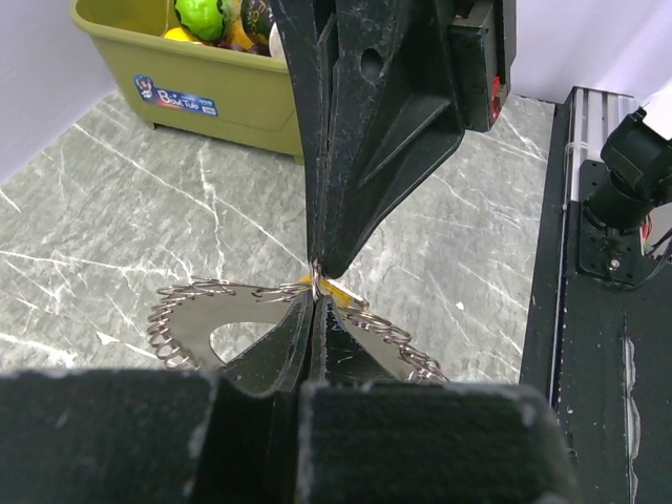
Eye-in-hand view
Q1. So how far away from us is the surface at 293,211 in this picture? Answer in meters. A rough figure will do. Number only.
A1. 0.54

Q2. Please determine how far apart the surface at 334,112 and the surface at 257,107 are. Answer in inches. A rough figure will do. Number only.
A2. 16

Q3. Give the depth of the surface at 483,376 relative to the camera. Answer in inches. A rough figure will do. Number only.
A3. 16

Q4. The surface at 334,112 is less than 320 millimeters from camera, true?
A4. Yes.

